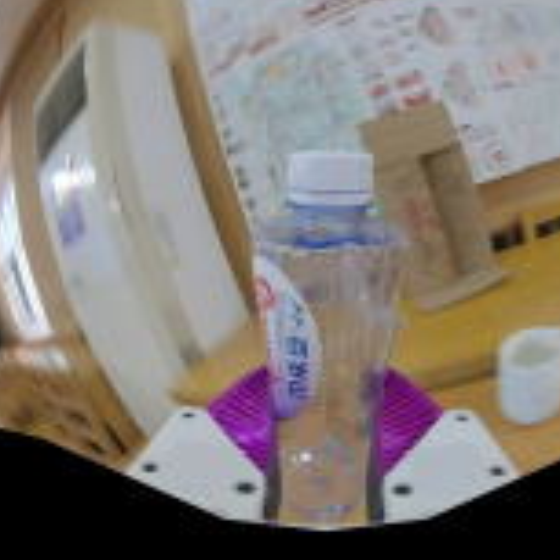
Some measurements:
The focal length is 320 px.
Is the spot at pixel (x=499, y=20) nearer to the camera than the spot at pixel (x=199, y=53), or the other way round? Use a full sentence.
In the comparison between the spot at pixel (x=199, y=53) and the spot at pixel (x=499, y=20), the closer to the camera is the spot at pixel (x=499, y=20).
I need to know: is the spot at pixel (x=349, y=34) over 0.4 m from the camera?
Yes.
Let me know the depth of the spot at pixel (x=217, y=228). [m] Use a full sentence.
The depth of the spot at pixel (x=217, y=228) is 1.081 m.
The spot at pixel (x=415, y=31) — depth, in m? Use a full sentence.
The range from the camera to the spot at pixel (x=415, y=31) is 0.626 m.
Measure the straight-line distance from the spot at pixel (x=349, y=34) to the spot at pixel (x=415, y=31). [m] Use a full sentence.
The 3D distance between the spot at pixel (x=349, y=34) and the spot at pixel (x=415, y=31) comes to 0.196 m.
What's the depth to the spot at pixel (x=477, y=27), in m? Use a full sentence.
The camera depth at the spot at pixel (x=477, y=27) is 0.542 m.
